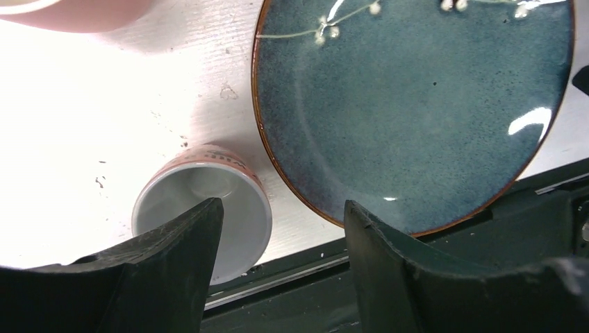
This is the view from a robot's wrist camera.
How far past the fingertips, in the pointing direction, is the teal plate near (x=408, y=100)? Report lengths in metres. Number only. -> 0.086
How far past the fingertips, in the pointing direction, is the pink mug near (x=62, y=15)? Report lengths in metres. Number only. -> 0.033
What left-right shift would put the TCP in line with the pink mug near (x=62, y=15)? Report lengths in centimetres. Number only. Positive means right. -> -8.2
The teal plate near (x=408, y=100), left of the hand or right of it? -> right
